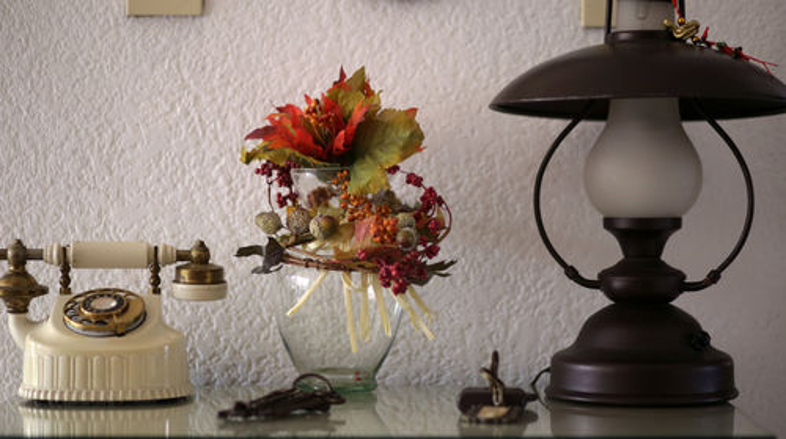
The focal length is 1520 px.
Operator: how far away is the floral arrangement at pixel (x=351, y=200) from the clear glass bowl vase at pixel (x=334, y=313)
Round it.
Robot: ~0.1 m
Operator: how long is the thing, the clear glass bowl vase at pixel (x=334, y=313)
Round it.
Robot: Around 0.2 m long.
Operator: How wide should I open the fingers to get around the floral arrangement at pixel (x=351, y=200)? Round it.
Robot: 0.2 m wide.
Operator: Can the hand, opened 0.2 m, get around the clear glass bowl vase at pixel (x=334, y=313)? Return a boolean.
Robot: True
